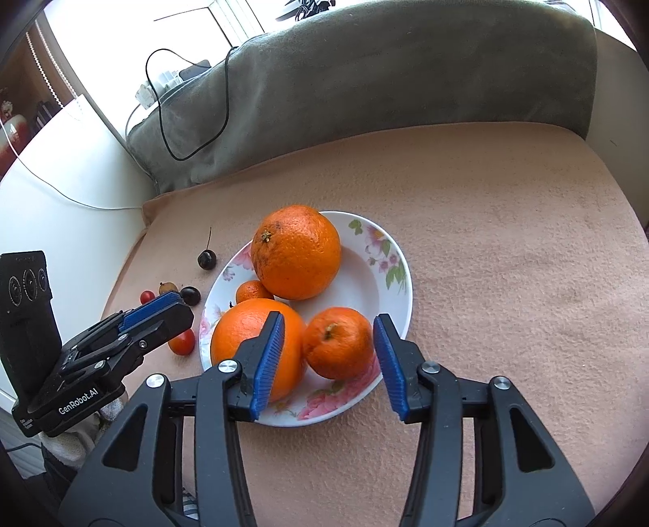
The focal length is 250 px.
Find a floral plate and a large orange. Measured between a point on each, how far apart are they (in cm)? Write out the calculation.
Floral plate: pixel (372, 282), depth ≈ 18.0 cm
Large orange: pixel (296, 244), depth ≈ 16.9 cm
Offset across the image ≈ 6.1 cm
Depth offset = 18.0 - 16.9 = 1.1 cm
Total distance = sqrt(offset across the image^2 + depth offset^2) = sqrt(6.1^2 + 1.1^2) = 6.2 cm
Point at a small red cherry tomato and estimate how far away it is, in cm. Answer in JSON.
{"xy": [181, 344], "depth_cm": 21.3}
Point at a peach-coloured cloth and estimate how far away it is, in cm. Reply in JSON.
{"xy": [521, 240], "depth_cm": 15.9}
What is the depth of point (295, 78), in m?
0.239
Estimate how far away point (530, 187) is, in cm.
17.9
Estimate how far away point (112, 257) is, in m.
0.398
